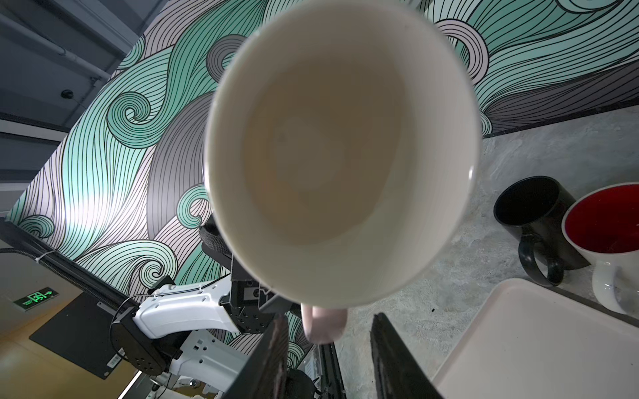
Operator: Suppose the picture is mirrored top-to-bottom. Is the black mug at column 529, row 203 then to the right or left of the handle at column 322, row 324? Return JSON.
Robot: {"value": "right"}
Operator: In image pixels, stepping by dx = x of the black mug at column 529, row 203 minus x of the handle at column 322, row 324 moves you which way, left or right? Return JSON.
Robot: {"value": "right"}
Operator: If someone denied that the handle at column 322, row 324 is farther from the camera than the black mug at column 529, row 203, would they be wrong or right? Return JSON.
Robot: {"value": "right"}
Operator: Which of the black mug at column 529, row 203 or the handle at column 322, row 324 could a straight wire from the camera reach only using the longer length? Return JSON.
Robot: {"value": "the black mug"}
